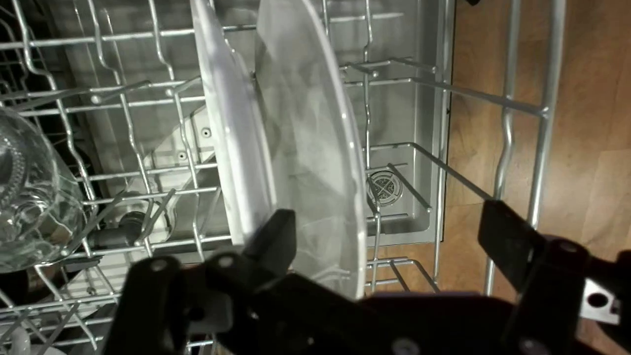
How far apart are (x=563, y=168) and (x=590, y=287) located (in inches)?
41.42

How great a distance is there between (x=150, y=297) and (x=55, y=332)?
28.5 cm

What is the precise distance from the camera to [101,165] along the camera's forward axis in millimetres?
686

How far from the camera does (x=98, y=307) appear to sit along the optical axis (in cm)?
36.4

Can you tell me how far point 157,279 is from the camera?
9.8 centimetres

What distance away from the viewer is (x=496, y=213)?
0.482 ft

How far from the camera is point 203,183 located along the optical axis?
33.6 cm

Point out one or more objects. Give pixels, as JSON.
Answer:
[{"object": "clear glass", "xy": [29, 197]}]

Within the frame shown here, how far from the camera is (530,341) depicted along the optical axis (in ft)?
0.231

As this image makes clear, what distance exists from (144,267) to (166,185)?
255 mm

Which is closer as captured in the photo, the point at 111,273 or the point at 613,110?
the point at 111,273

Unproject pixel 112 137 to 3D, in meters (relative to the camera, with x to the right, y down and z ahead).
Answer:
(-0.379, -0.074, 0.666)

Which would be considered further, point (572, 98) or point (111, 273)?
point (572, 98)

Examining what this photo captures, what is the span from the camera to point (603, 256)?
1.100 m

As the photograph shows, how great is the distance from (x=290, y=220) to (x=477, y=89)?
88.5 cm

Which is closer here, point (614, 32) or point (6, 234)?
point (6, 234)

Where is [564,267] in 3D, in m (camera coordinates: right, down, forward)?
(0.069, 0.025, 0.101)

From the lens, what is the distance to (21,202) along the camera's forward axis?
171 mm
